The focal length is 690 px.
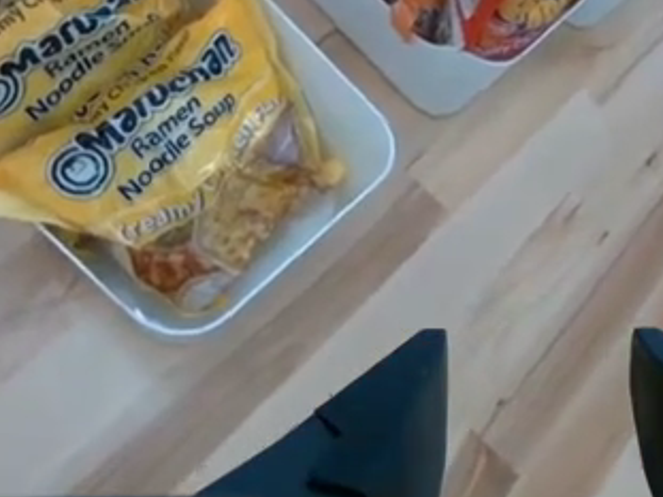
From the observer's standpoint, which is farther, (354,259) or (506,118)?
(506,118)

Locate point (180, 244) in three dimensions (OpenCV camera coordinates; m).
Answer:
(-0.064, -0.002, 0.322)

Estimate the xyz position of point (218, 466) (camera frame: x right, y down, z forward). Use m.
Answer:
(-0.051, 0.103, 0.346)

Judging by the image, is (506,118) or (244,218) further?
(506,118)

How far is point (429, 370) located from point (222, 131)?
0.250m

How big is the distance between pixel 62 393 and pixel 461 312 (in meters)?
0.204

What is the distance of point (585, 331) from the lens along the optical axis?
1.350ft

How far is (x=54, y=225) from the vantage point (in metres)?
0.304

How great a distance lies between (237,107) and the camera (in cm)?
32.4

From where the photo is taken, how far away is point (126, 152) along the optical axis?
0.300 meters

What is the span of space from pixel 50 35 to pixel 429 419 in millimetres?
243

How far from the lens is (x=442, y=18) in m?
0.369

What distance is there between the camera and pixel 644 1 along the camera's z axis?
51.0 cm

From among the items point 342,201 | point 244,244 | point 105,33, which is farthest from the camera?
point 342,201

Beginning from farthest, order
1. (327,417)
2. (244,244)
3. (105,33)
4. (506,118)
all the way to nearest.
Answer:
(506,118)
(244,244)
(105,33)
(327,417)

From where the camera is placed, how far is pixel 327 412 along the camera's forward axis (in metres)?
0.077

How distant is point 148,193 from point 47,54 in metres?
0.063

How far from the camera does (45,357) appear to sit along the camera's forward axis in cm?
34.4

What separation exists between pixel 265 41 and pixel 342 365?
0.548 ft

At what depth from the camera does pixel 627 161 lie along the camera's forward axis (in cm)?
45.9

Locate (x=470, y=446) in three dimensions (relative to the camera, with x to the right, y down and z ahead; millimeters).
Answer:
(76, 109, 374)

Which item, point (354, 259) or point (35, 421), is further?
point (354, 259)
